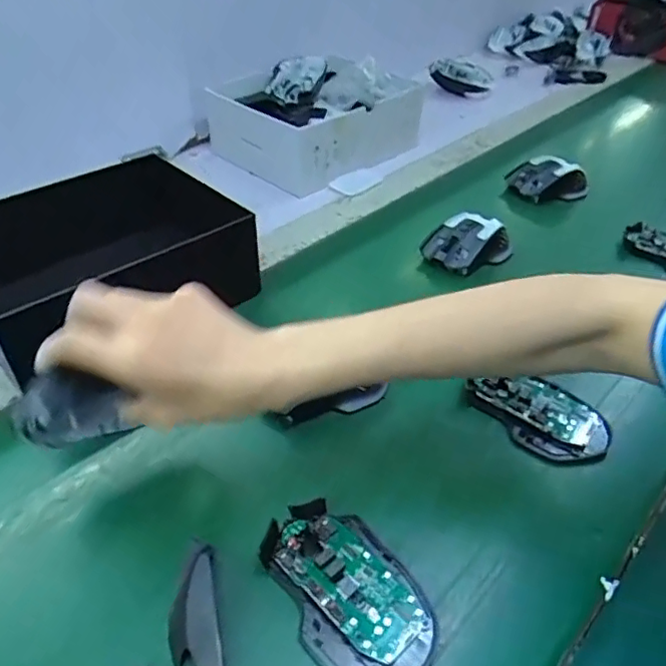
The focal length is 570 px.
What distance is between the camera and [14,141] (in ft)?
4.098

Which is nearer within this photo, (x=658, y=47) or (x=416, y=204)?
(x=416, y=204)

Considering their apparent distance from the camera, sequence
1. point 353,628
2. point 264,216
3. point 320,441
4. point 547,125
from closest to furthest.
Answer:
point 353,628 → point 320,441 → point 264,216 → point 547,125

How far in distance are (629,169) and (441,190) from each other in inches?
20.41

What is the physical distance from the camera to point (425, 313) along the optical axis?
350 millimetres

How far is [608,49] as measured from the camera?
1.117 metres

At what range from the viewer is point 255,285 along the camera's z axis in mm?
566

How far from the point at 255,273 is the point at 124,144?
89.5 centimetres

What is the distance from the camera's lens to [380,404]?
0.450 meters

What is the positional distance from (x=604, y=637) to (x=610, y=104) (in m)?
0.908

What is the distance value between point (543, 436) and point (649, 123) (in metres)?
0.824

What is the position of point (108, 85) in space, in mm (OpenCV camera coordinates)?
(-457, -504, 1166)

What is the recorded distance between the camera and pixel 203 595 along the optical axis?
32.7cm

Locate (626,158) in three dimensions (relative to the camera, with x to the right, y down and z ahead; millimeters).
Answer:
(529, -314, 1032)

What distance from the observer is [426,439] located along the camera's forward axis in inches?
18.50

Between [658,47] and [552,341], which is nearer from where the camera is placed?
[552,341]

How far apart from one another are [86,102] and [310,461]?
107.3 centimetres

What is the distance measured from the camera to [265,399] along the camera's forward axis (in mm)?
329

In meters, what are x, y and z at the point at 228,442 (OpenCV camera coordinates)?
(-0.081, 0.085, 0.441)

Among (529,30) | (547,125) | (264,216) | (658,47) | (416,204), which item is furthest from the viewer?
(529,30)

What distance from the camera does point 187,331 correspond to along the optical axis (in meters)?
0.312

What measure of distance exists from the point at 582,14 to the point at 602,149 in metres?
0.464

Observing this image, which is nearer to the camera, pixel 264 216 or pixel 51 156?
pixel 264 216
